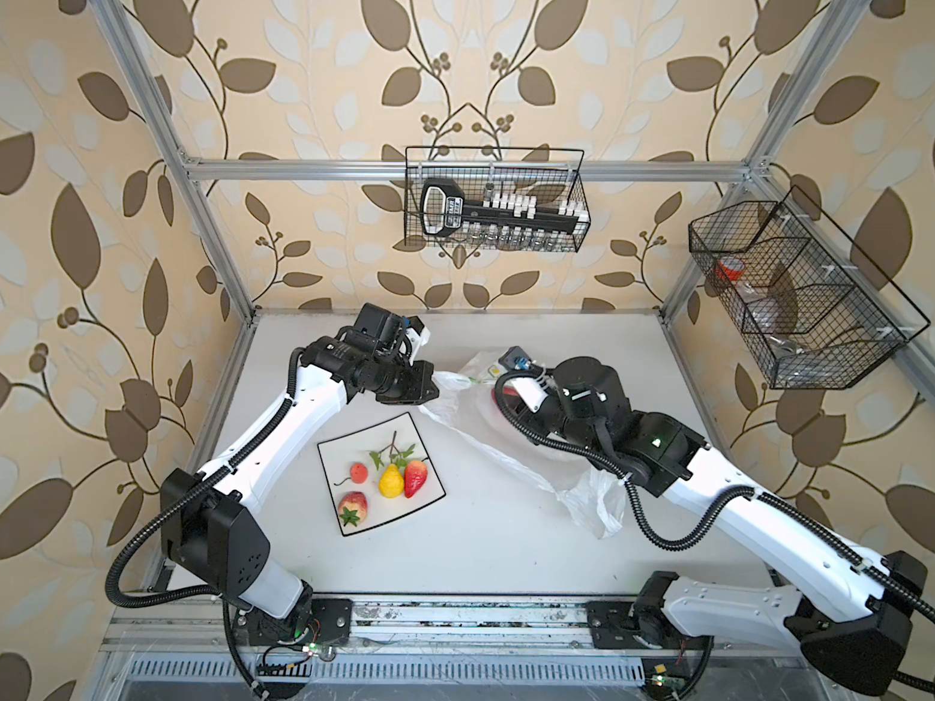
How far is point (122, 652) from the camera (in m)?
0.732
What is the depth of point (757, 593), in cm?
53.2
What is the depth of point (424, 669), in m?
0.716
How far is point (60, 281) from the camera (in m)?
0.662
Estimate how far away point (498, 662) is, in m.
0.719
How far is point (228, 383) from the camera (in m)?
1.136
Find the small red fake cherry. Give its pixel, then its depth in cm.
(359, 472), 90.0 cm
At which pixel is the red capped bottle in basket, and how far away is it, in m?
(729, 267), 0.892 m
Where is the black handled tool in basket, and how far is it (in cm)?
(444, 208), 85.7 cm
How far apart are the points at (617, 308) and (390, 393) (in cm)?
84.7
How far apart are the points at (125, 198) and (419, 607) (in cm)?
89.6
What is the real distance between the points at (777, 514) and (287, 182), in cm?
101.2
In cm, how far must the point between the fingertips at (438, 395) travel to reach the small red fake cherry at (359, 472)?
25.6
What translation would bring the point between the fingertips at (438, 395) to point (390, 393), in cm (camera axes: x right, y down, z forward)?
-7.5, -1.2, -10.7
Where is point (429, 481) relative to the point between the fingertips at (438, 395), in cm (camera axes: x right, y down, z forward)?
-1.5, 18.7, 11.8
